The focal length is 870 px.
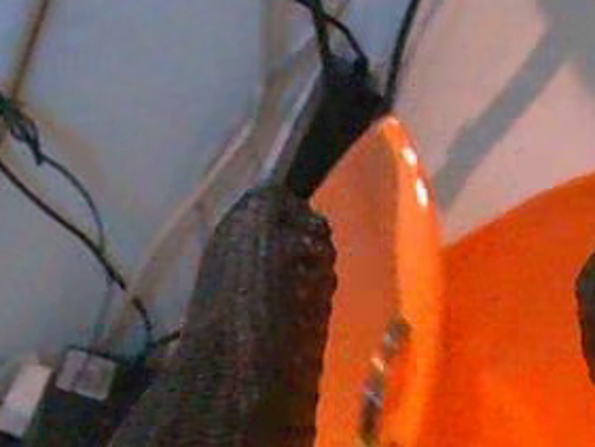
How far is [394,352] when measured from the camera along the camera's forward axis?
15.7cm

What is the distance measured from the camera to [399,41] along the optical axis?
0.463m

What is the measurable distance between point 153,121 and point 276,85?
0.274ft

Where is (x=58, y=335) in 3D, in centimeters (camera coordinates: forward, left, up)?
(64.6, 17.6, -8.4)

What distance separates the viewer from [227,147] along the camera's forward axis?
55.5 cm

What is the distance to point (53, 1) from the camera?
0.510m

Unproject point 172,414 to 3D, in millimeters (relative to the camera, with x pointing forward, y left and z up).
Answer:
(68, 10, -15)

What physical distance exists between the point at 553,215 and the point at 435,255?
61 millimetres

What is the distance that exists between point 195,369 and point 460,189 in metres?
0.269

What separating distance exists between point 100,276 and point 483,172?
37.0 cm

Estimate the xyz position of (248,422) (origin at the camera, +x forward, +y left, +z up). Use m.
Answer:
(0.066, 0.004, -0.016)

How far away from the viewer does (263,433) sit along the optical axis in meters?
0.068

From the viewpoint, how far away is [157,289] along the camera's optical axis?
61.1cm

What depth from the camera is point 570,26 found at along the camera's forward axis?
29.3cm

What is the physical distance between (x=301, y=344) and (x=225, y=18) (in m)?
0.452

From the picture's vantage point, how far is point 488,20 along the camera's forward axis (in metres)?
0.377

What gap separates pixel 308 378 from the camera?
8.3 cm

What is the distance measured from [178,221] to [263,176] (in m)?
0.070
